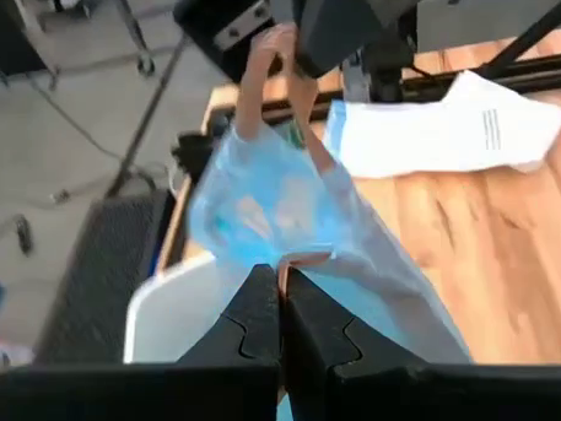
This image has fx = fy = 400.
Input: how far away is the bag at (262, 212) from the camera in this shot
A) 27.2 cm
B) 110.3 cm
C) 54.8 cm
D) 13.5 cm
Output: D)
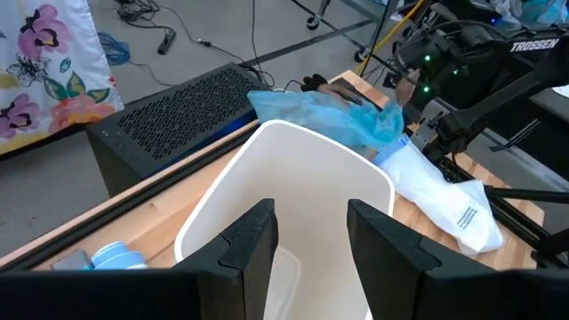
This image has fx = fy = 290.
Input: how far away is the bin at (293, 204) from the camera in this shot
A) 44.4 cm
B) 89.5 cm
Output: A)
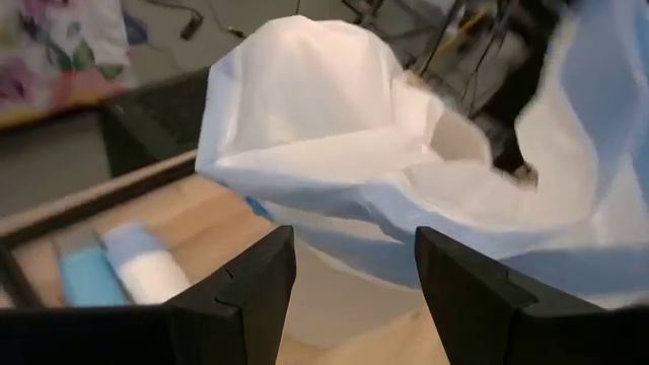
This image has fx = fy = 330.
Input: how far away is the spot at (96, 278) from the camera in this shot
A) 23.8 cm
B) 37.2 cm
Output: B)
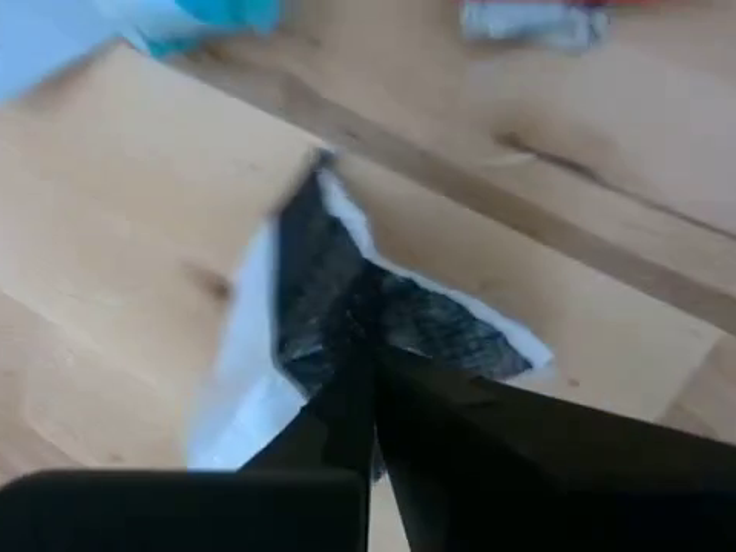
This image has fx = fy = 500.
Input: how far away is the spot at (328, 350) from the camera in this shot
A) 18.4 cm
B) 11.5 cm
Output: B)
